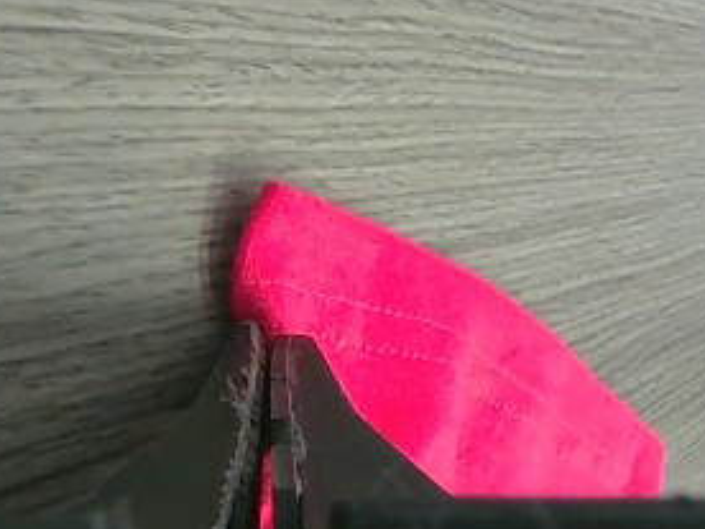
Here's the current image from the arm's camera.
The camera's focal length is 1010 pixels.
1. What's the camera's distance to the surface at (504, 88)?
Somewhere near 21.2 cm.
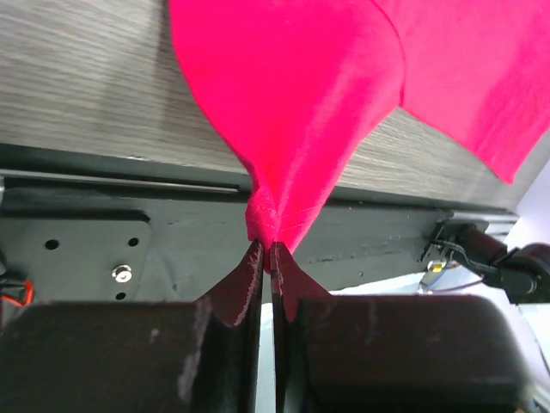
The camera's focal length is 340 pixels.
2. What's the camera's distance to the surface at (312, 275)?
Somewhere near 33.7 cm.
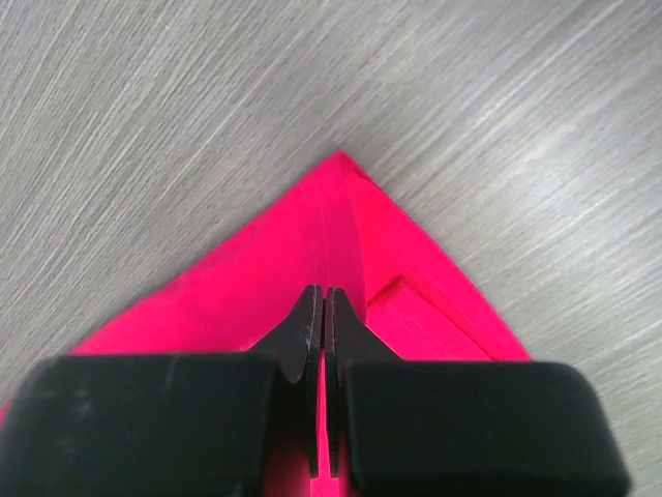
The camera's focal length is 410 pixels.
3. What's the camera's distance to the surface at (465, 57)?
Somewhere near 18.5 cm.
